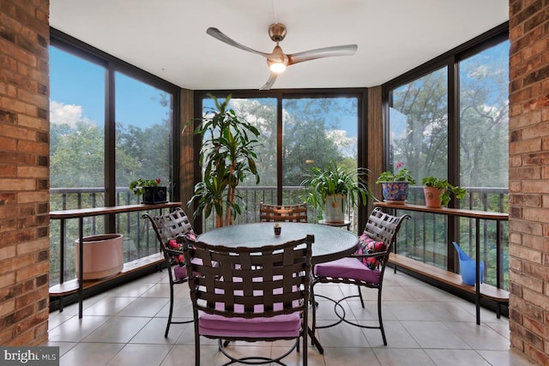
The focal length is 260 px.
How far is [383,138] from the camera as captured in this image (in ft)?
12.2

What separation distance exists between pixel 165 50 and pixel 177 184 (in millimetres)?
1824

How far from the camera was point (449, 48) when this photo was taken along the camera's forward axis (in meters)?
2.72

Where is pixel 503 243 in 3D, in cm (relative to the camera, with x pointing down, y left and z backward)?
(57, -215, -241)

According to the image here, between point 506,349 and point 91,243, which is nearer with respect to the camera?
point 506,349

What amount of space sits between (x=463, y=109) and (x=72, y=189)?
4226 mm

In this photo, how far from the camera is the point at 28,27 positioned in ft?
5.29

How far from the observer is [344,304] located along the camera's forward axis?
2.44 m

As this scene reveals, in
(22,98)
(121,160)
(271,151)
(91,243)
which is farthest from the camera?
(271,151)

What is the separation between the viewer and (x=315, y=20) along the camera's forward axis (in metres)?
2.21

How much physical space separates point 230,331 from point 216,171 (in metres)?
2.35

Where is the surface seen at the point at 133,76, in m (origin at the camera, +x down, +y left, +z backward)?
(-1.34, 1.78, -3.21)

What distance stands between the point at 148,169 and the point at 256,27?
2.27m

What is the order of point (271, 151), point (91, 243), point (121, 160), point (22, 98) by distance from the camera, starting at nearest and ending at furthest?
point (22, 98), point (91, 243), point (121, 160), point (271, 151)

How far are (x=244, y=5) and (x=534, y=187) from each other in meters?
2.35

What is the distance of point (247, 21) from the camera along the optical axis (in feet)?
7.30

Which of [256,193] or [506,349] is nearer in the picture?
[506,349]

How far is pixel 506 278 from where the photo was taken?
2.40 meters

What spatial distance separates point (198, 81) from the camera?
3539 mm

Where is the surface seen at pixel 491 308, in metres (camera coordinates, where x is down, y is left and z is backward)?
(1.13, -1.96, -2.31)

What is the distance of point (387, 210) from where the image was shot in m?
3.56

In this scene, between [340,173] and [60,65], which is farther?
[340,173]

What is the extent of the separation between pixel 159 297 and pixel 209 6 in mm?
2715
